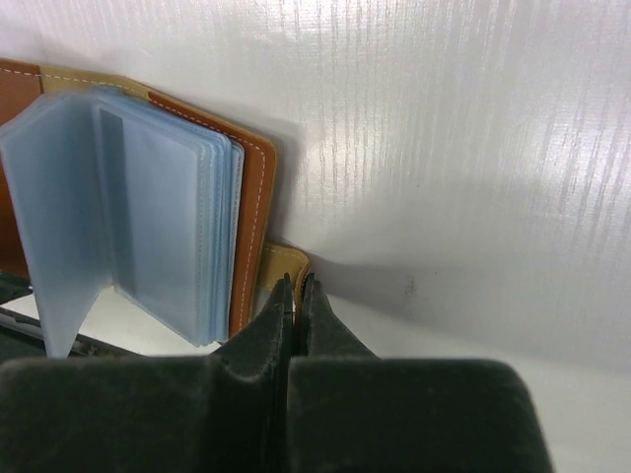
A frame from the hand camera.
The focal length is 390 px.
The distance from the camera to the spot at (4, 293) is six inches.
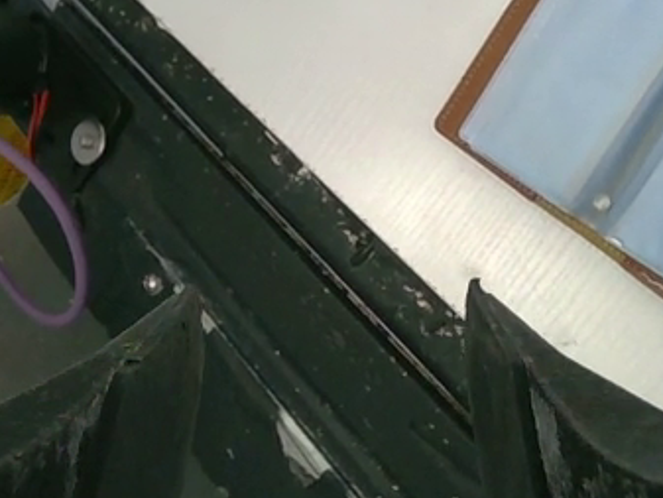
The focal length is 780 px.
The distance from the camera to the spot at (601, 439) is three inches.
